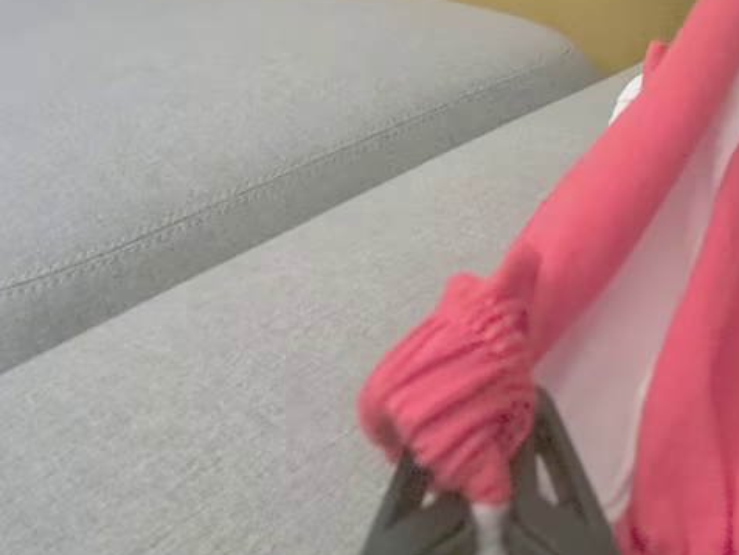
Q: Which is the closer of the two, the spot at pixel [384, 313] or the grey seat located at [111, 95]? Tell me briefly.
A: The nearer one is the spot at pixel [384, 313].
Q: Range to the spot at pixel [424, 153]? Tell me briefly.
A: Its depth is about 0.550 m.
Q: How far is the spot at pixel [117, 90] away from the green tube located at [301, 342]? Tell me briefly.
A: I don't see any green tube in this image.
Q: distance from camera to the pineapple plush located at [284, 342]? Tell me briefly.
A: The camera can't see the pineapple plush from here.
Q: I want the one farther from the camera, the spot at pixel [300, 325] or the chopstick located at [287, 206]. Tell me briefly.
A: No chopstick in view, so I can't say.
